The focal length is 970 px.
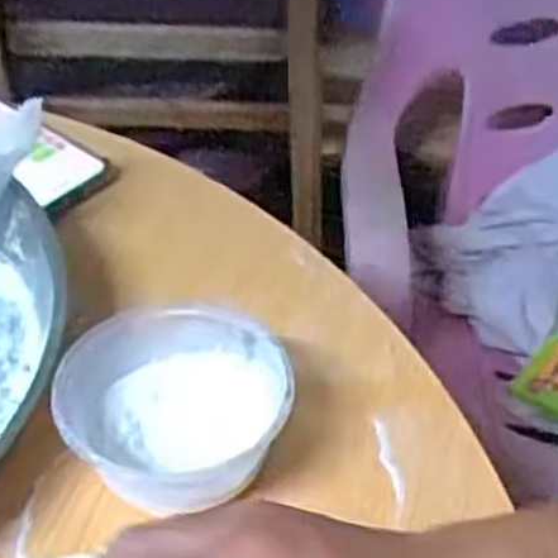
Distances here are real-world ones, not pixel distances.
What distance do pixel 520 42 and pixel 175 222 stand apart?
2.375ft

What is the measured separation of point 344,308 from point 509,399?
1.681 feet

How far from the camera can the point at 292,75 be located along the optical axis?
106.3 centimetres

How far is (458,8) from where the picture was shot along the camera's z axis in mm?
1380

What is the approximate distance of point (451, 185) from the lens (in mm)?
1323

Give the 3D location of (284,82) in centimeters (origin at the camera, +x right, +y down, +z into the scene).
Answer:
(0.7, -20.5, 106.4)

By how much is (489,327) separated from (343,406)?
626mm

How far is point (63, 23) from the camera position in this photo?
3.445 ft

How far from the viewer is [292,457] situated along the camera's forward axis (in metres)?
0.523

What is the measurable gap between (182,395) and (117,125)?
2.187 ft

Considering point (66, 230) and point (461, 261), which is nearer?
point (66, 230)

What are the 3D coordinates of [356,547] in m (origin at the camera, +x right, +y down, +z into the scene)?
(0.028, 0.097, 0.339)

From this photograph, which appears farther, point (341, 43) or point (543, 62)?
point (341, 43)

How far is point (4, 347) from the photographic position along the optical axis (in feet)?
1.871

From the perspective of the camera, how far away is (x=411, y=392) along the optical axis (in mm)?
546

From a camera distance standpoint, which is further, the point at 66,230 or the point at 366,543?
the point at 66,230

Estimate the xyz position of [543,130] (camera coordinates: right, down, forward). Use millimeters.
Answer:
(352, -194, 1301)

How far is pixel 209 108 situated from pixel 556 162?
0.444 m

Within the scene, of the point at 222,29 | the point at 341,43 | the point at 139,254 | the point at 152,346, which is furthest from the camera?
the point at 341,43

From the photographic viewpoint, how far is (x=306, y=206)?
3.874 ft

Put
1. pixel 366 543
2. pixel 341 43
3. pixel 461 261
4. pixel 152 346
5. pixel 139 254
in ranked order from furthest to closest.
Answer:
pixel 341 43 > pixel 461 261 > pixel 139 254 > pixel 152 346 > pixel 366 543

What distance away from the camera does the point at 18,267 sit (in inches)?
23.76

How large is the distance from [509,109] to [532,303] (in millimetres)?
288
